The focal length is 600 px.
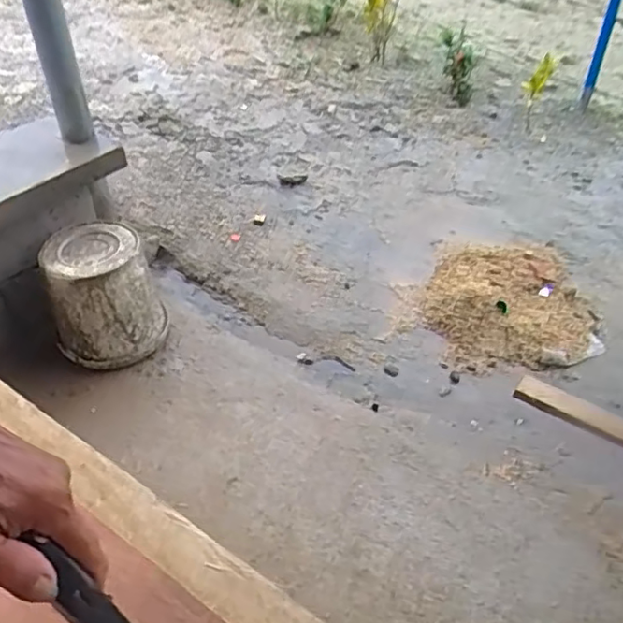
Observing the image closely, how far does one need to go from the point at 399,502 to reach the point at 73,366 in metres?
0.955

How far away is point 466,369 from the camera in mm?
1693

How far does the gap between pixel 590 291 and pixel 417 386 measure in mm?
706

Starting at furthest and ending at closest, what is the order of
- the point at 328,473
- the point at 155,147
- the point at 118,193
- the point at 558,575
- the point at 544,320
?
the point at 155,147 > the point at 118,193 > the point at 544,320 > the point at 328,473 > the point at 558,575

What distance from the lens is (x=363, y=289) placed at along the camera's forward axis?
6.364 ft

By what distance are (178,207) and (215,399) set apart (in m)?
0.881

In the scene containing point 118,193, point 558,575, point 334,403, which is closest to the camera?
point 558,575

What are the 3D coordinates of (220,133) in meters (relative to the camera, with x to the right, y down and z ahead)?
(-0.388, -0.759, 2.548)

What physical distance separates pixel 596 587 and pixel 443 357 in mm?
712

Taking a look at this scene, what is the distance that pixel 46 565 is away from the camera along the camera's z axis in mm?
340

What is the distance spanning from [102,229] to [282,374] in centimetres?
62.7

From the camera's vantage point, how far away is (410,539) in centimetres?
126.6

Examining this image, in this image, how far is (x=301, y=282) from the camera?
76.82 inches

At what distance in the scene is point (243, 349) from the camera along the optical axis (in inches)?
68.47

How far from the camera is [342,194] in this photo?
93.21 inches

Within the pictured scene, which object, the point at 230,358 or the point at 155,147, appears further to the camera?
the point at 155,147

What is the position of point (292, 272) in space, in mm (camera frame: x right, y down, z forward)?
(-64, -129, 1986)

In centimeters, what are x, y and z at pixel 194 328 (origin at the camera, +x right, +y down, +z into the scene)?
(-35.7, 5.3, 182.1)

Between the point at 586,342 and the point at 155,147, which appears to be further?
the point at 155,147

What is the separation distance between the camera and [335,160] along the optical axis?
252.8cm

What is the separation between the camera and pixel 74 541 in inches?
14.03

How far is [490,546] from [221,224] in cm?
137.4

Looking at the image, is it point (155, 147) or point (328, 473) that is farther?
point (155, 147)
